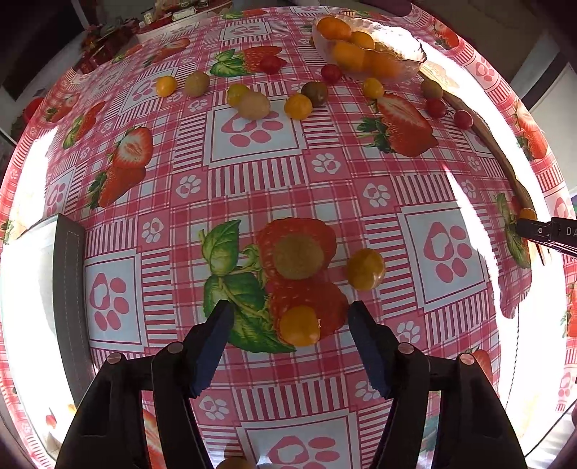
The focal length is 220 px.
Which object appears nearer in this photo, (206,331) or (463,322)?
(206,331)

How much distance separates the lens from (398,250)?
13.1 cm

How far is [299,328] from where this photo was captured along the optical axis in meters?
0.106

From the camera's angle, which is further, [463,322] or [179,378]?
[463,322]

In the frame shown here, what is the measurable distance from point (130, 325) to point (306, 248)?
130mm

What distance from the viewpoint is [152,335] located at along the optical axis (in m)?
0.117

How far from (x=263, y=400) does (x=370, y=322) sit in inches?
3.14

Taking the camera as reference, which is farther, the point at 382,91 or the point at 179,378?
the point at 382,91

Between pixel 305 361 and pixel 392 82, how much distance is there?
25.1 cm

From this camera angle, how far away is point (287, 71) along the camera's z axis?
17.5 centimetres

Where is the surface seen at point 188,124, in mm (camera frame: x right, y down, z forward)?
(-89, -106, 157)

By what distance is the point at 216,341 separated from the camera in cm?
8.8

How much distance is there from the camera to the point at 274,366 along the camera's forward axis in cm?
11.4

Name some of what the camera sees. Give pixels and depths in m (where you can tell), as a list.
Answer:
- long wooden board (487, 137)
- grey panel (69, 289)
- yellow cherry tomato (299, 325): 0.106 m
- greenish-brown tomato (298, 256): 0.112 m
- glass bowl (408, 54)

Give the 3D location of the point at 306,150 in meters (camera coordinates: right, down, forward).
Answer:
(0.011, -0.068, 0.148)

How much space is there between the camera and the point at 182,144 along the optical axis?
0.151 meters

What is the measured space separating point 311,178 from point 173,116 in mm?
146

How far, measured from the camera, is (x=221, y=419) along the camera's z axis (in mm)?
104
